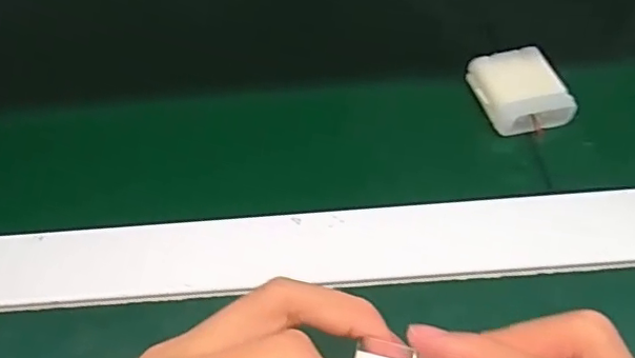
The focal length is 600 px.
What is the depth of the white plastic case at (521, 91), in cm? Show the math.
Endpoints: (499, 52), (543, 129)
True size: about 5.1 cm
Size in pixels = sqrt((543 - 499)^2 + (129 - 52)^2) = 89 px
Depth = focal length * true size / size in pixels = 600 * 5.1 / 89 = 34.4 cm
